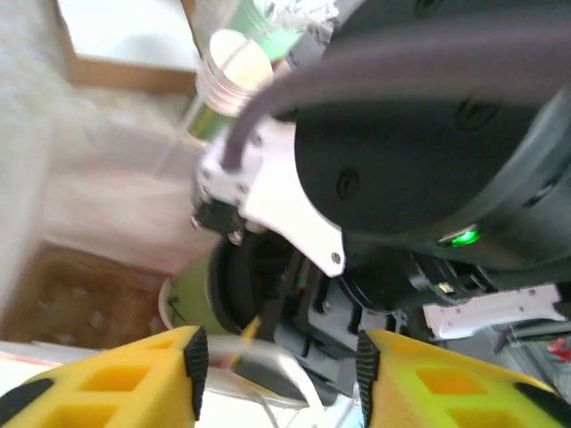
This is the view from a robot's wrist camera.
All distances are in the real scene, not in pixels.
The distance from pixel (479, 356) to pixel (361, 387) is 0.774 meters.
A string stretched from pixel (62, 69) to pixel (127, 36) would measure 0.112 meters.
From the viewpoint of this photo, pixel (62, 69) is 0.477 meters away.
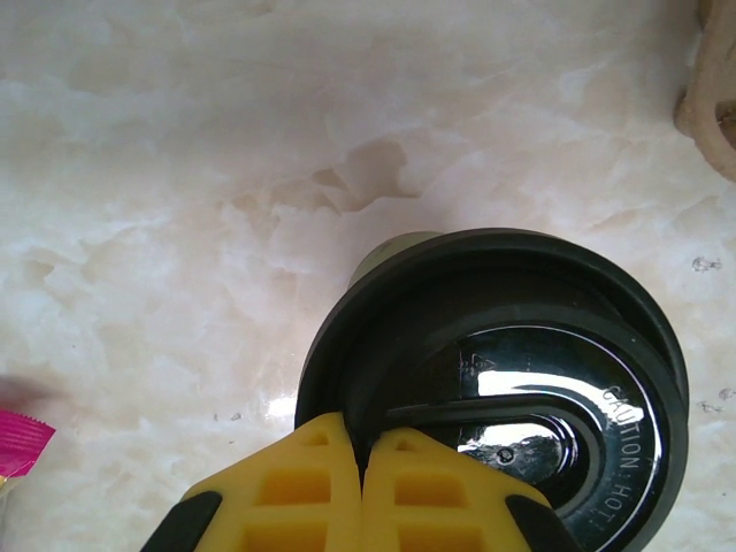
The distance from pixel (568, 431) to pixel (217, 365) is 0.161 meters.
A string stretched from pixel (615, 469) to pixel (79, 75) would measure 0.224 meters.
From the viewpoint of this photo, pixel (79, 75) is 0.180 meters away.
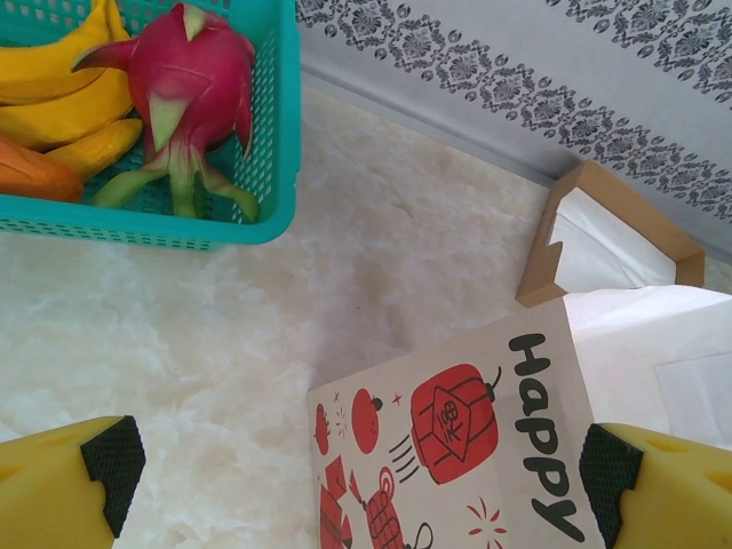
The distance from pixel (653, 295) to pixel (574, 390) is 0.076 meters.
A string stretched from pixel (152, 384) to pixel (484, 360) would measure 0.258 meters.
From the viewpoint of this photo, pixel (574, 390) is 0.144 meters away.
